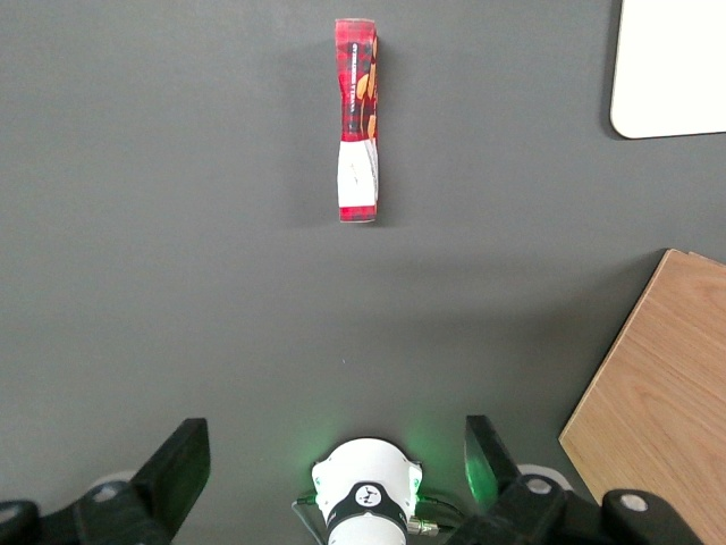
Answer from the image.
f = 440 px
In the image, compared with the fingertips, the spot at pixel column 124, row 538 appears lower.
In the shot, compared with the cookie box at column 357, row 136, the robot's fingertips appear lower.
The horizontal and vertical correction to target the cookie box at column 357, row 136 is 0.005 m right and 0.152 m up.
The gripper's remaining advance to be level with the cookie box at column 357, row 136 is 0.346 m.
